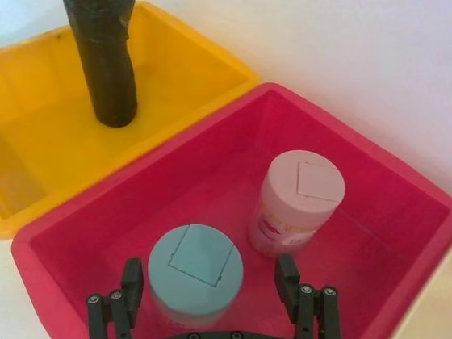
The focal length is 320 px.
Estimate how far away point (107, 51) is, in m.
0.268
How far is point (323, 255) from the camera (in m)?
0.266
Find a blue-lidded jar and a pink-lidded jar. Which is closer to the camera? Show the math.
Blue-lidded jar: pixel (195, 271), depth ≈ 16.6 cm
Pink-lidded jar: pixel (297, 202), depth ≈ 19.8 cm
Compare the depths: 16.6 < 19.8
Answer: blue-lidded jar
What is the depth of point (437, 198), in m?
0.225
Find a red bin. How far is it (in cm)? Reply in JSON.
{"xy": [387, 202], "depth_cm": 25.3}
